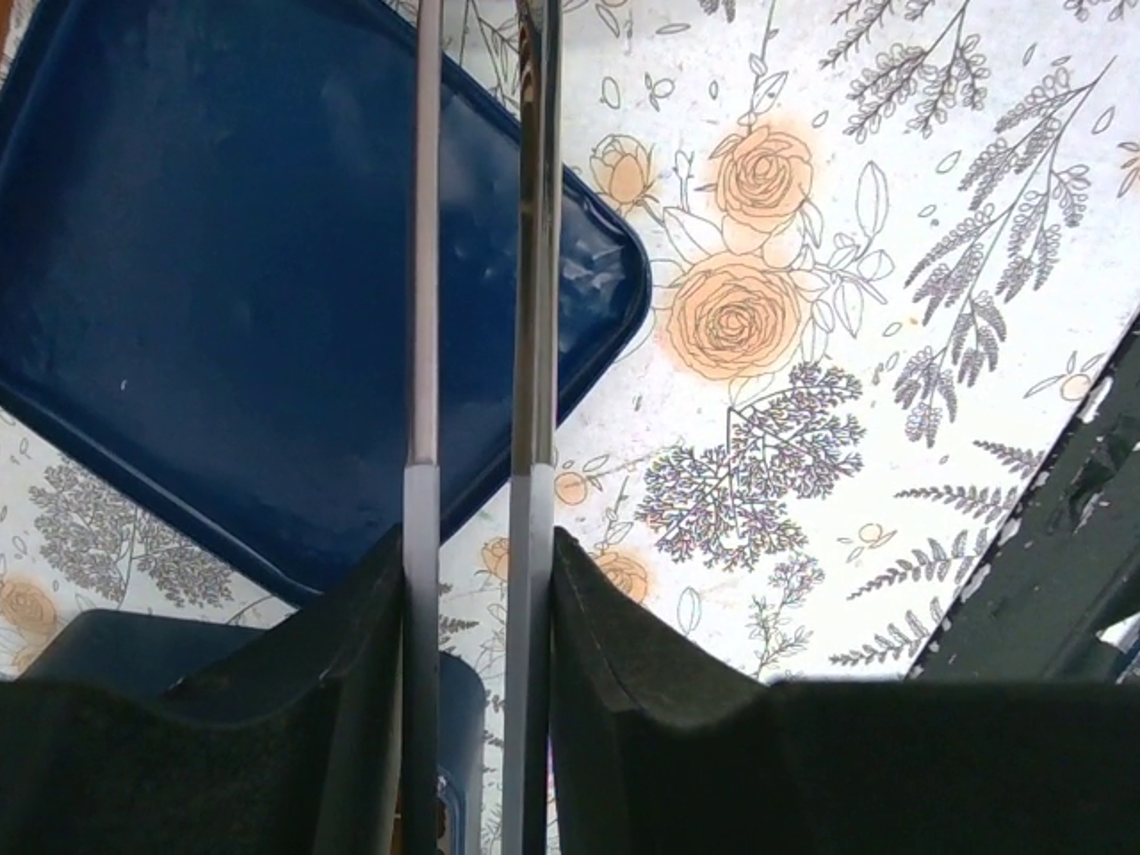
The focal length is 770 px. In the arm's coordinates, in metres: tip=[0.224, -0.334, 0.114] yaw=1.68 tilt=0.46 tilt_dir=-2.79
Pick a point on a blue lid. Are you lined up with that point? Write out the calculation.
Blue lid: at (170, 284)
Going straight down, the gripper lands at: (523, 360)
Error right in the image ≈ -0.118 m
Error up in the image ≈ 0.020 m
Image right, in the arm's axes = (cos(yaw), sin(yaw)) = (cos(1.68), sin(1.68)) = (-0.109, 0.994)
Image up, in the arm's axes = (-sin(yaw), cos(yaw)) = (-0.994, -0.109)
Move = error right × image right + error up × image up = -0.118 × (-0.109, 0.994) + 0.020 × (-0.994, -0.109) = (-0.007, -0.119) m
Target = tip + move = (0.224, -0.334) + (-0.007, -0.119) = (0.217, -0.453) m
Distance to move = √((-0.007)² + (-0.119)²) = 0.119 m
Lined up (within 0.02 m)? 0.119 ≥ 0.02, so no
